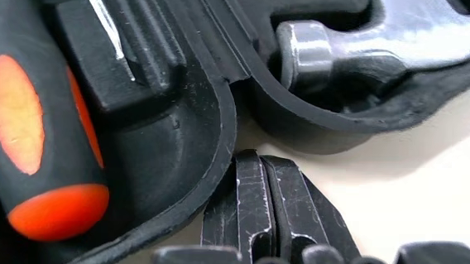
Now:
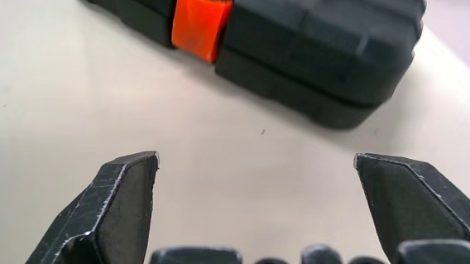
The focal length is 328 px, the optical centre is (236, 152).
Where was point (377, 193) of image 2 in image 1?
on the gripper
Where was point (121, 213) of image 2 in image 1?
on the gripper
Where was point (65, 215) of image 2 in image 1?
on the gripper
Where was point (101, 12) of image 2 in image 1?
out of view
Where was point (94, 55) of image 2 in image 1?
out of view
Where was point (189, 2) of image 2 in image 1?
out of view
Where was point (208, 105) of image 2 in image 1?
out of view
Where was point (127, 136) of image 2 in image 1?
out of view
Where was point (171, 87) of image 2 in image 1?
out of view
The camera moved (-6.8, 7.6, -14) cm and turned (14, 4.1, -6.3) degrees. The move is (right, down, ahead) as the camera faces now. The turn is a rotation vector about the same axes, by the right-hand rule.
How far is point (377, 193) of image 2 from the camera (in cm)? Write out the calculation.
In image 1: it moves with the camera, so can't triangulate
Estimated depth ≈ 9.1 cm
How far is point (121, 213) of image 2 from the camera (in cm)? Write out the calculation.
In image 1: it moves with the camera, so can't triangulate
Estimated depth ≈ 7.0 cm
